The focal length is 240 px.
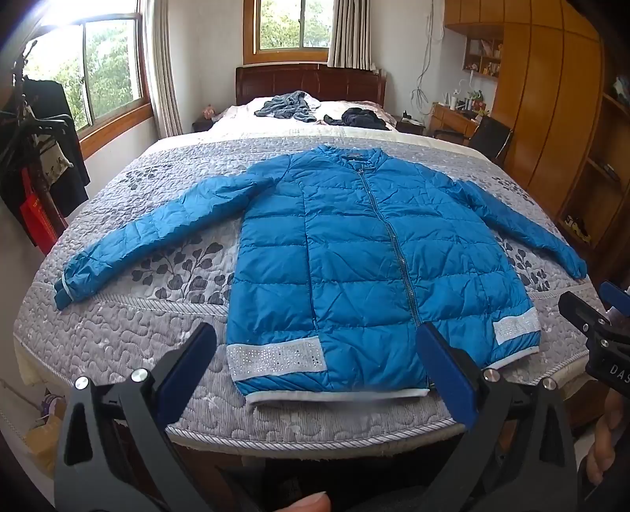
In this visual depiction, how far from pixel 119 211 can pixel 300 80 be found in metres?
2.78

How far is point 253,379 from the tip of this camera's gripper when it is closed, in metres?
0.13

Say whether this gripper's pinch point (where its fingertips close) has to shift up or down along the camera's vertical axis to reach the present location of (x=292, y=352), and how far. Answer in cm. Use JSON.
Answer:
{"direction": "down", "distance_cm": 6.0}

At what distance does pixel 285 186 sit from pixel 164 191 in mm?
309

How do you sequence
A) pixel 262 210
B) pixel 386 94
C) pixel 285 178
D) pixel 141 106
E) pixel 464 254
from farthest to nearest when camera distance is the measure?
pixel 386 94 > pixel 141 106 > pixel 285 178 > pixel 262 210 > pixel 464 254

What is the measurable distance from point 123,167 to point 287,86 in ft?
6.80

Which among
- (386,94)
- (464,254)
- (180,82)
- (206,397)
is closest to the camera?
(206,397)

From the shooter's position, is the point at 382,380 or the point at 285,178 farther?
the point at 285,178

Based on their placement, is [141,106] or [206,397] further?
[141,106]

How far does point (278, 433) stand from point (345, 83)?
316.1cm

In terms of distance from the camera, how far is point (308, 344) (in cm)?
24.1

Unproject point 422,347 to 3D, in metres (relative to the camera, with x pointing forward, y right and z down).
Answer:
(0.109, 0.054, 0.045)

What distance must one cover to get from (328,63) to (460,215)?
2.79 m

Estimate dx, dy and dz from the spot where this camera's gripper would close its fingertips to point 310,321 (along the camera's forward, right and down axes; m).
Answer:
(0.135, -0.007, 0.034)

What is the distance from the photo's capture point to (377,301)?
0.928 feet

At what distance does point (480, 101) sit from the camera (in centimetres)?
211.1

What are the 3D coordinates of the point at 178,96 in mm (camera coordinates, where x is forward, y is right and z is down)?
(1855, -1496, -1764)

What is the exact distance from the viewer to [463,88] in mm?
2173

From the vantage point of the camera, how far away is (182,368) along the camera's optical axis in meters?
0.08

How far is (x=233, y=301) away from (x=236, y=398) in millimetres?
113

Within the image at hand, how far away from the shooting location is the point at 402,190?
48.1 centimetres

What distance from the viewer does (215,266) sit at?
337mm

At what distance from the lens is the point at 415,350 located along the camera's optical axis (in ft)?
0.76

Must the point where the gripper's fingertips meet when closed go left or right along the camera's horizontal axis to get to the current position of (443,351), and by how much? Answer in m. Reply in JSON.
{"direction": "right", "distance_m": 0.054}

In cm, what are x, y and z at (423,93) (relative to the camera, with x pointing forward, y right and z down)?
(241.1, 139.4, -218.2)

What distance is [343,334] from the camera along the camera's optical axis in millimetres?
250
